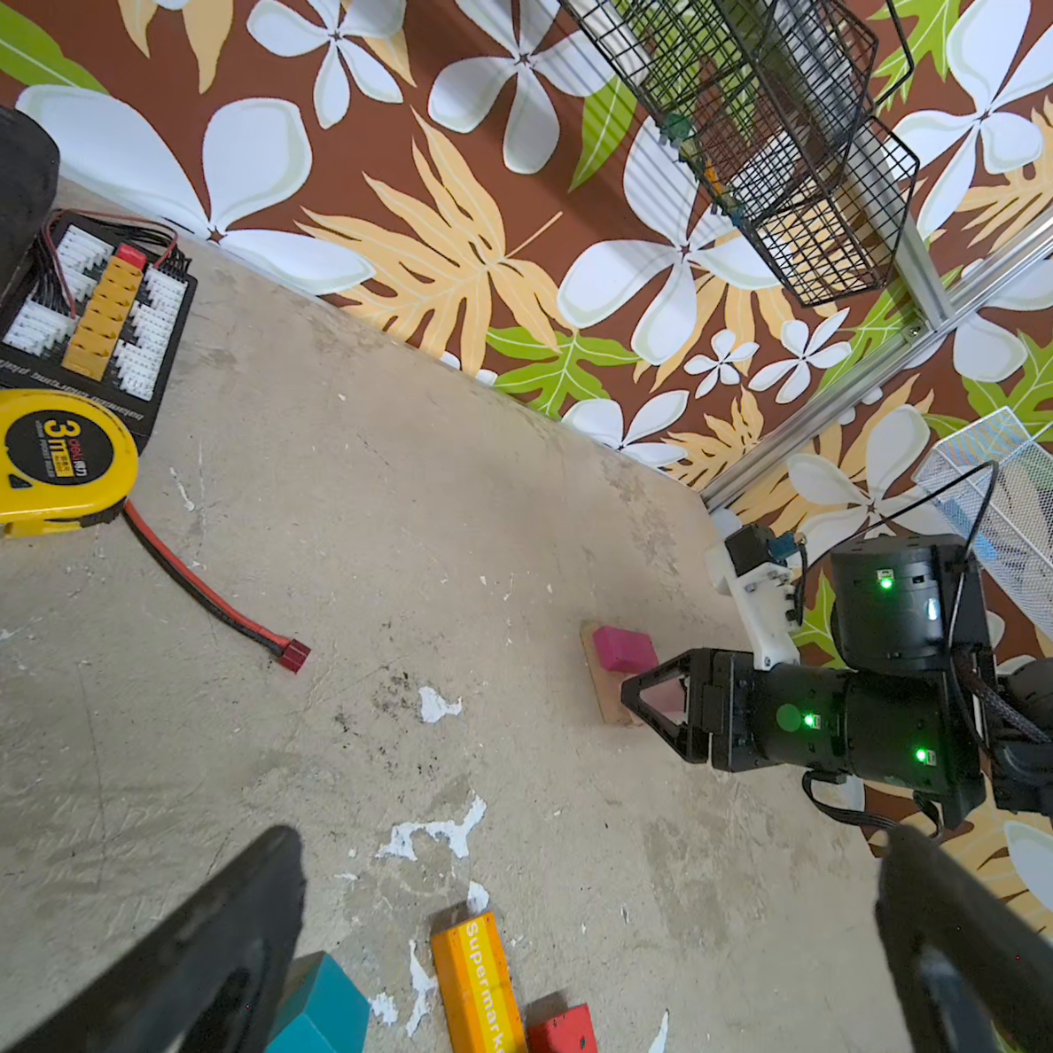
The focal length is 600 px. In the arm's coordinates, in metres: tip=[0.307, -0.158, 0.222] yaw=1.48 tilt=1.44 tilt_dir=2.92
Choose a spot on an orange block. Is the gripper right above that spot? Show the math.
Orange block: at (486, 1028)
Spot straight below the gripper: below the image
Error right in the image ≈ 0.124 m
Error up in the image ≈ 0.041 m
Image right, in the arm's axes = (cos(yaw), sin(yaw)) = (cos(1.48), sin(1.48)) = (0.091, 0.996)
Image up, in the arm's axes = (-sin(yaw), cos(yaw)) = (-0.996, 0.091)
Move = error right × image right + error up × image up = 0.124 × (0.091, 0.996) + 0.041 × (-0.996, 0.091) = (-0.030, 0.127) m
New position = tip + move = (0.307, -0.158) + (-0.030, 0.127) = (0.277, -0.031) m
Distance to move = √((-0.030)² + 0.127²) = 0.130 m
Lined up (within 0.02 m)? 0.130 ≥ 0.02, so no
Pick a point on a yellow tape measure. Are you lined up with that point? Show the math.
Yellow tape measure: at (55, 459)
Spot straight below the gripper: below the image
Error right in the image ≈ -0.138 m
Error up in the image ≈ 0.174 m
Image right, in the arm's axes = (cos(yaw), sin(yaw)) = (cos(1.48), sin(1.48)) = (0.091, 0.996)
Image up, in the arm's axes = (-sin(yaw), cos(yaw)) = (-0.996, 0.091)
Move = error right × image right + error up × image up = -0.138 × (0.091, 0.996) + 0.174 × (-0.996, 0.091) = (-0.186, -0.122) m
New position = tip + move = (0.307, -0.158) + (-0.186, -0.122) = (0.121, -0.280) m
Distance to move = √((-0.186)² + (-0.122)²) = 0.222 m
Lined up (within 0.02 m)? 0.222 ≥ 0.02, so no
